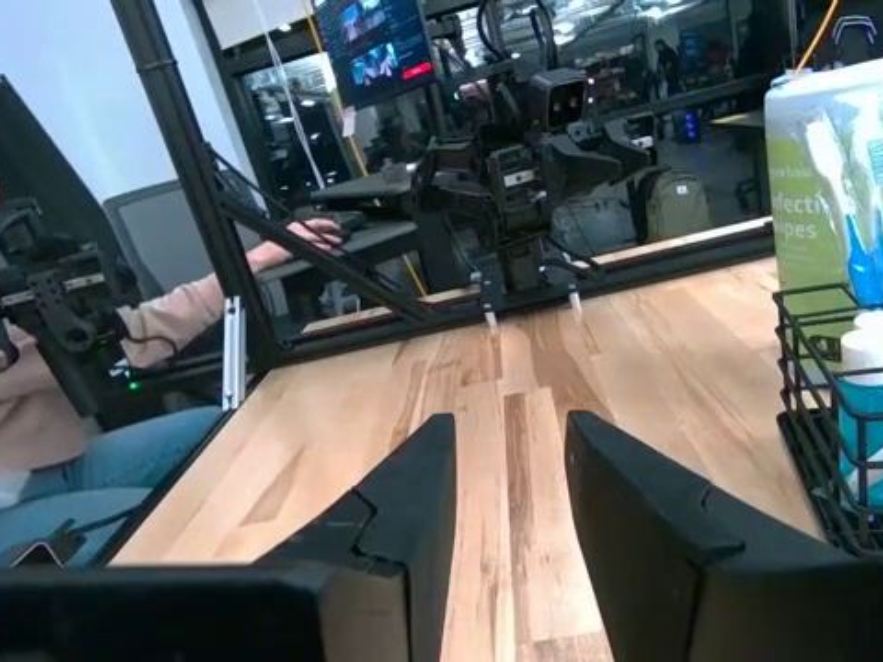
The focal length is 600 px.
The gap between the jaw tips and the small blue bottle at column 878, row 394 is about 9.7 inches.
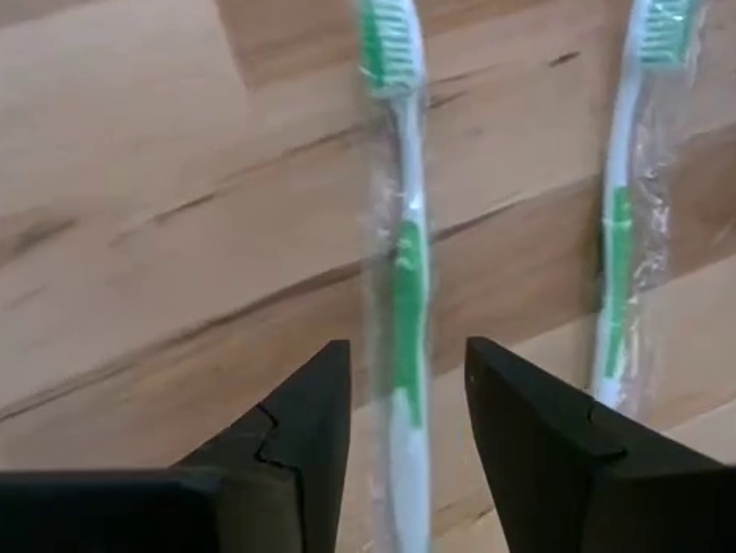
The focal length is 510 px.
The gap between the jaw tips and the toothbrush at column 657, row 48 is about 5.0 inches.
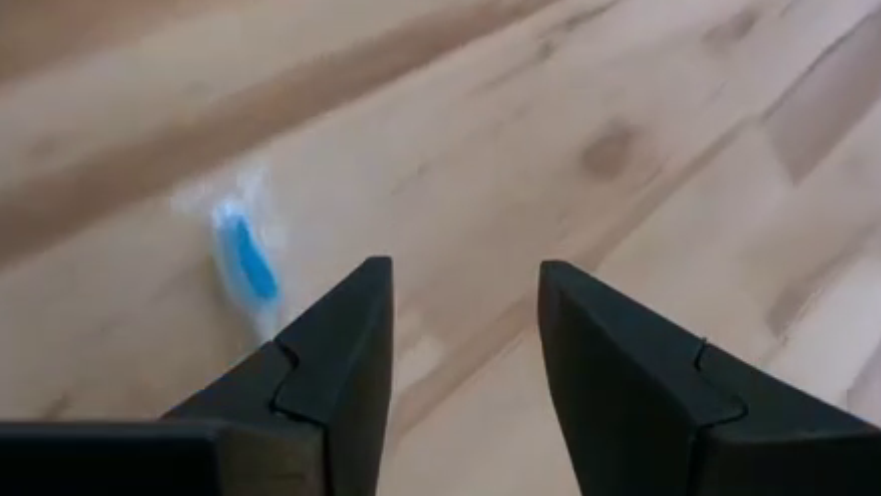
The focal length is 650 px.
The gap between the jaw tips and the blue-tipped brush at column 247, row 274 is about 3.2 inches.
